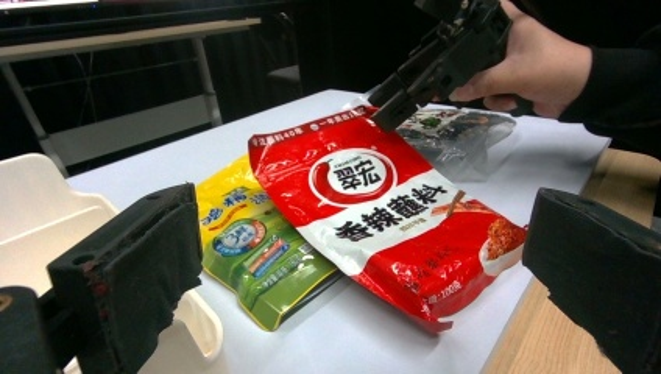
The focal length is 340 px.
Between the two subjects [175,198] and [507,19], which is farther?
[507,19]

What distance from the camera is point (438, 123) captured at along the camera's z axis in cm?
39.9

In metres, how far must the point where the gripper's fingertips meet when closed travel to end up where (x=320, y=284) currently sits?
0.130

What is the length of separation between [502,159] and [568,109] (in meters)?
0.096

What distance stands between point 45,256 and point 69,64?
1613 millimetres

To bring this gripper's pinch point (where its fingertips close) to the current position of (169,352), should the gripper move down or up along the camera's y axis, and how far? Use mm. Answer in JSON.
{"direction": "down", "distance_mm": 44}

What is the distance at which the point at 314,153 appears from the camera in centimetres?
31.0

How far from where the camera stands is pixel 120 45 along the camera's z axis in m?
1.094

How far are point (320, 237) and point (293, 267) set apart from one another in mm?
29

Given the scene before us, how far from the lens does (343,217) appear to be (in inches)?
10.47

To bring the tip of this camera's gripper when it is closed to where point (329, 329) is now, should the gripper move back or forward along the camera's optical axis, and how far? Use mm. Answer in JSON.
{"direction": "forward", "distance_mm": 94}

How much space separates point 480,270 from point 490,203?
0.118m

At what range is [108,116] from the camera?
157.6cm

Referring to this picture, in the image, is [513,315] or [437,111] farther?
[437,111]

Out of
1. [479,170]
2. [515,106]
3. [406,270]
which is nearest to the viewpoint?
[406,270]

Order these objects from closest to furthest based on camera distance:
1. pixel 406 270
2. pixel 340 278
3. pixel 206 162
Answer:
pixel 406 270 → pixel 340 278 → pixel 206 162

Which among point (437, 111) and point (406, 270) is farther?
point (437, 111)

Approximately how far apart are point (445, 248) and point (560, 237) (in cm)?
15.5

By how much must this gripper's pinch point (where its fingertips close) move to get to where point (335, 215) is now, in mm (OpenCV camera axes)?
(-5, 15, 154)

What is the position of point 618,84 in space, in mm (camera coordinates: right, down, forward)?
(233, -83, 272)

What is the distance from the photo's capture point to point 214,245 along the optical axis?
0.261m

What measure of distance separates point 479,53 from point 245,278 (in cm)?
24.8

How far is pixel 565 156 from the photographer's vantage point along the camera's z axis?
38.1 cm

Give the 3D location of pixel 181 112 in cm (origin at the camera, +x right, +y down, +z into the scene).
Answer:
(-78.6, -39.3, 177.8)

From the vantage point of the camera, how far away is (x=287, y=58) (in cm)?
214.9

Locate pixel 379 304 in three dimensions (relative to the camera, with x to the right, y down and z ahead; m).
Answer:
(0.032, 0.077, 0.222)

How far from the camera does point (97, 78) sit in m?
1.499
